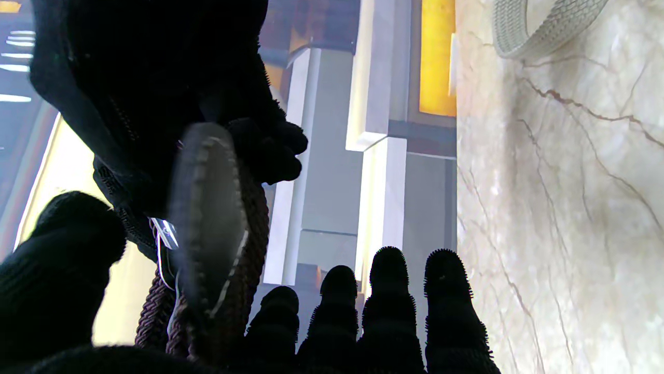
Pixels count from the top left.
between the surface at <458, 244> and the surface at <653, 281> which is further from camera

the surface at <458, 244>

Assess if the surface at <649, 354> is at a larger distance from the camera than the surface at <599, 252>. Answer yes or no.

no

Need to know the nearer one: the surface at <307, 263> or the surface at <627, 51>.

the surface at <627, 51>

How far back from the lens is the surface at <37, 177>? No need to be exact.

17 inches

